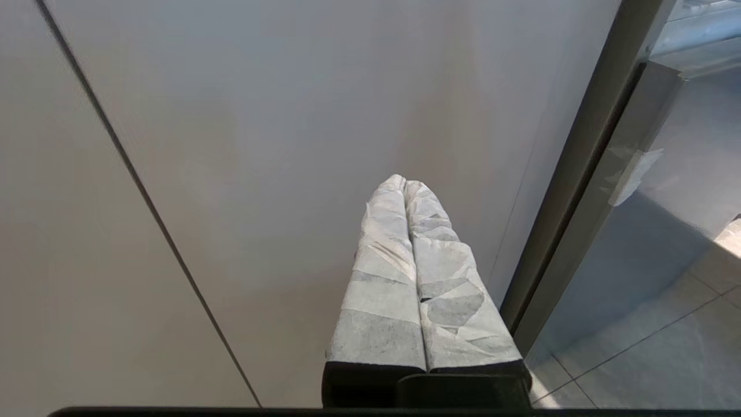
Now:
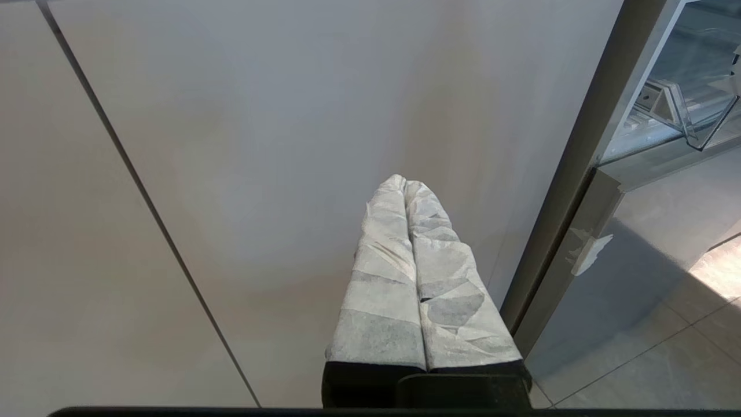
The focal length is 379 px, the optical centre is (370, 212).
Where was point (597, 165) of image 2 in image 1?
[647, 60]
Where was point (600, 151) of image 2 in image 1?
[649, 42]
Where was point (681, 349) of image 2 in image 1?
[711, 320]
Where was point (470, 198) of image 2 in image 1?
[494, 91]
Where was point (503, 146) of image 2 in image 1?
[537, 14]
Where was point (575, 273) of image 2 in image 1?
[614, 203]
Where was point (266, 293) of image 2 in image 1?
[237, 200]
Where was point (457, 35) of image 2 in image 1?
out of view
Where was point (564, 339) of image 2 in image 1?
[590, 299]
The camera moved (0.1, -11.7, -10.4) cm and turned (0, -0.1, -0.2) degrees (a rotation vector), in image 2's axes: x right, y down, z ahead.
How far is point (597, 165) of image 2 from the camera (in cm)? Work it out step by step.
Match in image 1: (647, 60)
Lens distortion: small
Corrected for the turn = (647, 60) rotated by (0, 0.1, 0.2) degrees = (649, 61)
Disparity in y = 61 - 165 = -104 px
Pixels from centre = 61 - 212 = -151 px
Depth = (focal length * move down - pixels from centre * move ahead) / disparity = (379 * (-11.7) - (-151) * (-10.4)) / (-104) = (-4434.3 - 1570.4) / (-104) = -6004.7 / (-104) = 57.7 cm
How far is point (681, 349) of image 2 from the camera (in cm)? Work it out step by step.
Match in image 1: (711, 320)
Lens distortion: small
Corrected for the turn = (711, 320) rotated by (0, 0.1, 0.2) degrees = (712, 321)
Disparity in x = 712 - 681 = 31 px
Pixels from centre = 712 - 370 = 342 px
Depth = (focal length * move right - pixels from centre * move ahead) / disparity = (379 * 0.1 - 342 * (-10.4)) / 31 = (37.9 - (-3556.8)) / 31 = 3594.7 / 31 = 116.0 cm
